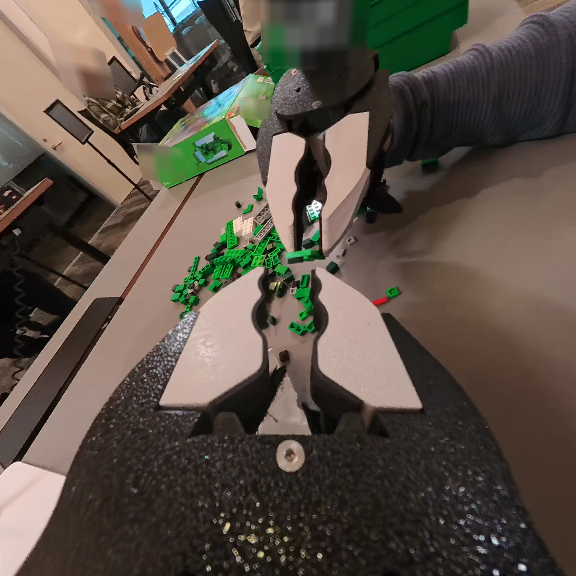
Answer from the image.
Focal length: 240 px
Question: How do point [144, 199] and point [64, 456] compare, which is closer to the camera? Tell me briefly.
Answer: Point [64, 456] is the nearer one.

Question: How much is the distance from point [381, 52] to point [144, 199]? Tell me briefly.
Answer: The distance is about 3.635 meters.

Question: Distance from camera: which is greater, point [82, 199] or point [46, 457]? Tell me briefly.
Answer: Probably point [82, 199].

